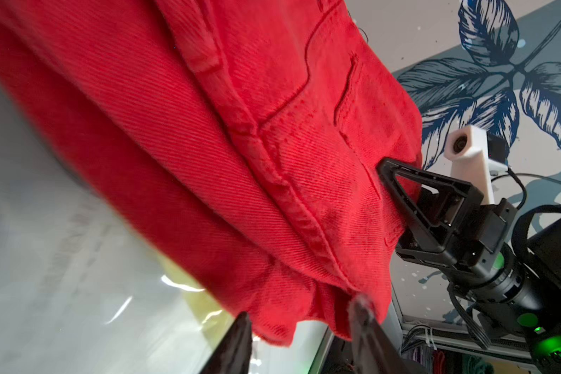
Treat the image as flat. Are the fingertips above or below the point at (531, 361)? above
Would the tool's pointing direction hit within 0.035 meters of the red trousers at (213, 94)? no
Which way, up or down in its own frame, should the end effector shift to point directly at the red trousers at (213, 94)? up
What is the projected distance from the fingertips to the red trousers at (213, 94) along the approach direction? 4.1 centimeters
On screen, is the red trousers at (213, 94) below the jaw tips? no
